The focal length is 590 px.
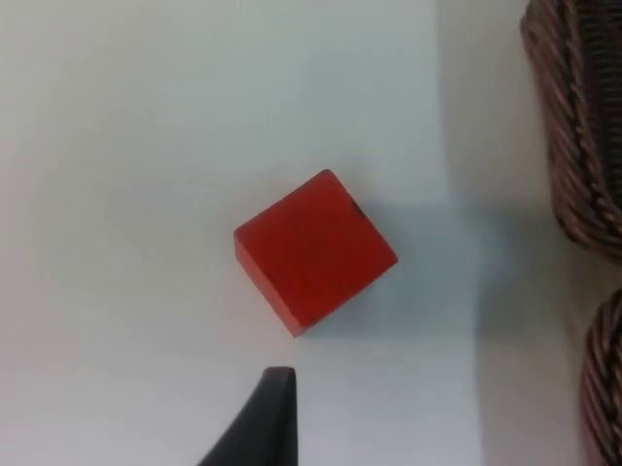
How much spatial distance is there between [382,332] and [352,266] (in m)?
0.058

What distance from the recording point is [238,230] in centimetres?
23.8

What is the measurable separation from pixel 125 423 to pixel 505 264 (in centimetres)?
19.3

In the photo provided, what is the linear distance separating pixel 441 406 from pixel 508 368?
0.038 m

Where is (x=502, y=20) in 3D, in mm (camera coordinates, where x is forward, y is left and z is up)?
(333, -104, 124)

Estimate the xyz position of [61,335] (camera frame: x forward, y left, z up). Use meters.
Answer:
(0.266, 0.112, -0.041)

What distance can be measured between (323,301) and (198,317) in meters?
0.071

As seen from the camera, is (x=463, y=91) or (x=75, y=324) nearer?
(x=75, y=324)

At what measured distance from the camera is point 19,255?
272 mm

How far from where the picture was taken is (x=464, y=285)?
0.962ft

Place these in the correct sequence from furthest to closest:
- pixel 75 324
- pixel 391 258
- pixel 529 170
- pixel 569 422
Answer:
pixel 529 170, pixel 75 324, pixel 391 258, pixel 569 422

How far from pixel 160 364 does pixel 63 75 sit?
15.0 centimetres

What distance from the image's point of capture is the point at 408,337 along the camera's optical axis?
284mm

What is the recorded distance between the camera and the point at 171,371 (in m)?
0.267

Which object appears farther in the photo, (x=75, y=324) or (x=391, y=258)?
(x=75, y=324)

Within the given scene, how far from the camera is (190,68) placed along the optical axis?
304mm

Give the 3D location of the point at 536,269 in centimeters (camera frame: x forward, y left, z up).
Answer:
(30.0, -11.1, -1.3)

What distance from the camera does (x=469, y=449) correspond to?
27.5 cm

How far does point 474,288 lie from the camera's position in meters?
0.293

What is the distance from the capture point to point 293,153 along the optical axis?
11.79 inches

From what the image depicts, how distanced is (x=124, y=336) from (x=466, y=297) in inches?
6.35

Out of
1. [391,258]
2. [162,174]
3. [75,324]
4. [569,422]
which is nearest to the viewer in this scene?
[569,422]
